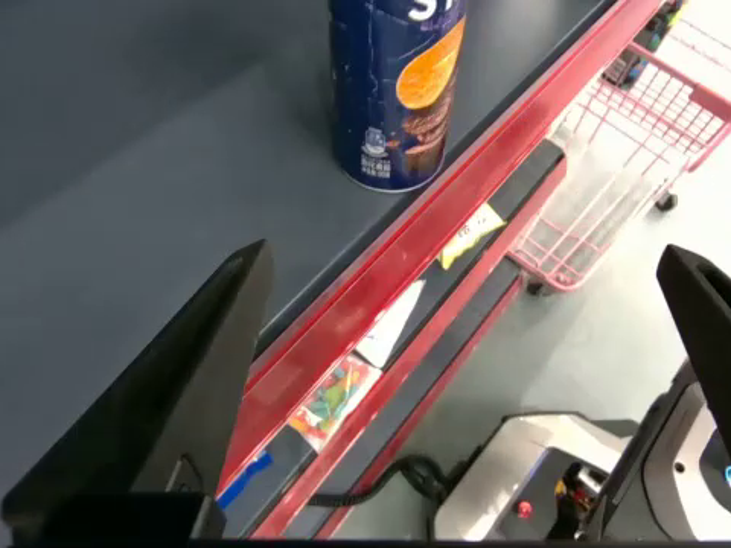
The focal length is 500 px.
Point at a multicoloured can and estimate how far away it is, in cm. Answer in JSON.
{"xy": [396, 37], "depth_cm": 20.1}
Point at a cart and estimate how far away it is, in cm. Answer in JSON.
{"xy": [664, 101], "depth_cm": 81.2}
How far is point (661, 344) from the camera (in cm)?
137.8
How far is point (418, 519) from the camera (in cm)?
104.0
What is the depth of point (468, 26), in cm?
36.4
